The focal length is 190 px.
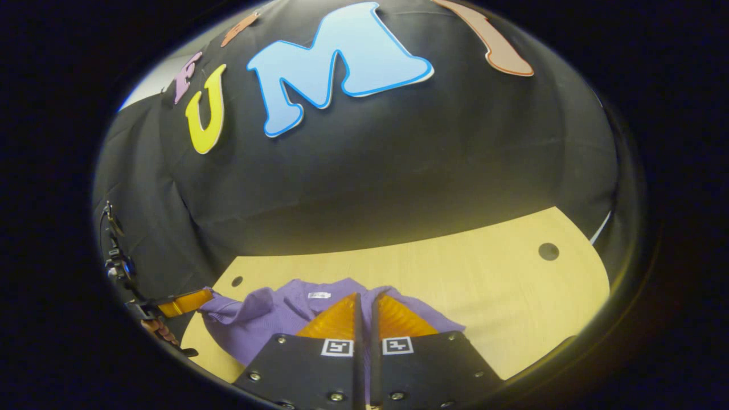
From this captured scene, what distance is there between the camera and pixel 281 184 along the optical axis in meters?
0.381

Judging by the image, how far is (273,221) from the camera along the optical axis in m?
0.451

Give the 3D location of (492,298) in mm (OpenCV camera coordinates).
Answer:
(212, 166, 214)

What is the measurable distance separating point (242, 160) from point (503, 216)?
65.1 centimetres

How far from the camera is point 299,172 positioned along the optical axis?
0.354 m

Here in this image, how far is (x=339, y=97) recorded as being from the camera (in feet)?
0.830

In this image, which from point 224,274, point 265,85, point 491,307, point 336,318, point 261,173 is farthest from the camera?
point 224,274

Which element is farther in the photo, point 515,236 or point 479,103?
point 515,236

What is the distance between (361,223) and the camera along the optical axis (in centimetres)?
39.9

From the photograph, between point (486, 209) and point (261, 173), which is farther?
point (261, 173)

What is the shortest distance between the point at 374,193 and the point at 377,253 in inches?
6.55

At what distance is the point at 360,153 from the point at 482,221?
1.024 feet

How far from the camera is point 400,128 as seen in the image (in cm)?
27.0

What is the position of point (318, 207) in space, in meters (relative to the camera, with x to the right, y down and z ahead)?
(-0.103, -0.006, 0.394)

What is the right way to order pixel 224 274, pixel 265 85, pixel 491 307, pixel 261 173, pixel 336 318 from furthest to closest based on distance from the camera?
pixel 224 274, pixel 261 173, pixel 265 85, pixel 491 307, pixel 336 318

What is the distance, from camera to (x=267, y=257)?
0.536 meters

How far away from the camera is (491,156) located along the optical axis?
0.874 ft

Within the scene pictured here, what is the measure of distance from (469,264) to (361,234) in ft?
0.816

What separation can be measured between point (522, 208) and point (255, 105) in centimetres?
67.3

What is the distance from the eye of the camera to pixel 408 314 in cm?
10.0

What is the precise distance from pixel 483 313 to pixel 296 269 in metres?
0.448

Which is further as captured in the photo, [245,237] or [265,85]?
[245,237]

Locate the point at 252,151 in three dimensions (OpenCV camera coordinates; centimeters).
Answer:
(-26.9, -15.7, 35.5)
